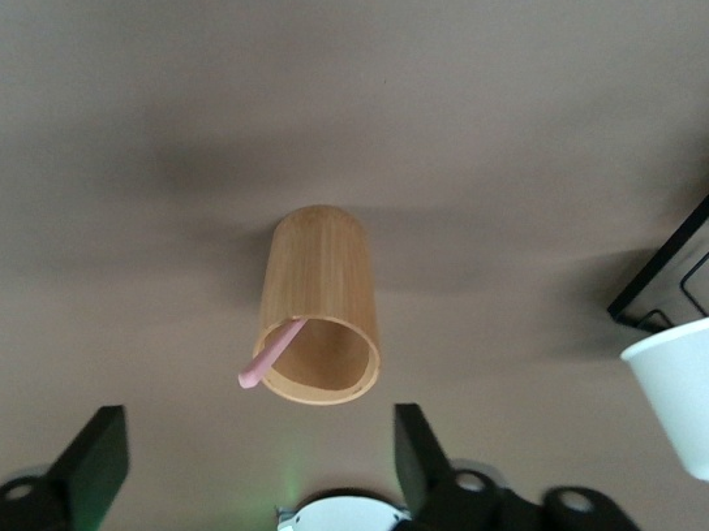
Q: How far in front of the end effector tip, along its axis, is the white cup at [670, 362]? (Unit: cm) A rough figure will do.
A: That'd be 15 cm.
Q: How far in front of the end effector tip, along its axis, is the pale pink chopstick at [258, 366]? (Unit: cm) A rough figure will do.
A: That'd be 10 cm.
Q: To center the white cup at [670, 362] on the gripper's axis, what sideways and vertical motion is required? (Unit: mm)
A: Shift 257 mm right and 44 mm down.
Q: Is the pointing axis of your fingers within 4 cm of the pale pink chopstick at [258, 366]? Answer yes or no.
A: yes
